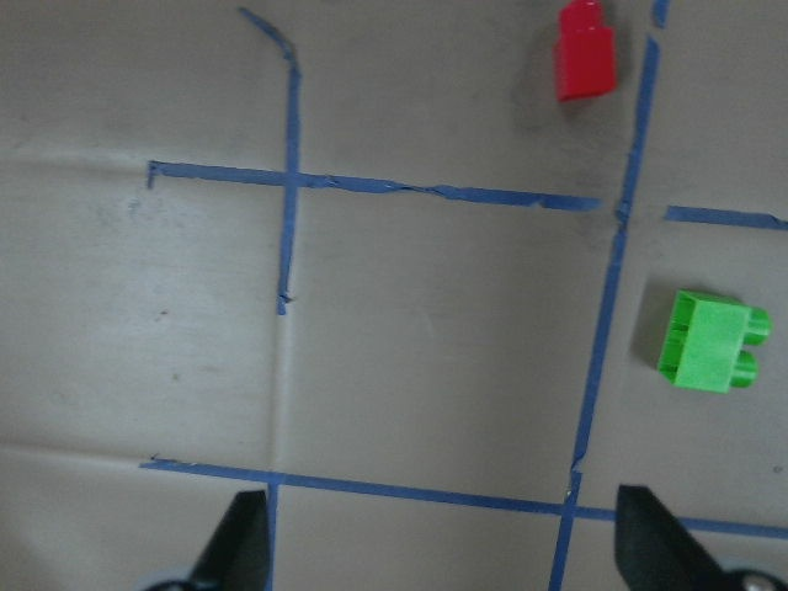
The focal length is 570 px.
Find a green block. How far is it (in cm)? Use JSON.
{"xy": [702, 357], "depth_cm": 39.0}
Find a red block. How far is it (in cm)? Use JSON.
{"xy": [584, 52], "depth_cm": 35.6}
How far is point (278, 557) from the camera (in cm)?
48.7
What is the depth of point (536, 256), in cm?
41.6
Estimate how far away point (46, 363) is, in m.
0.46
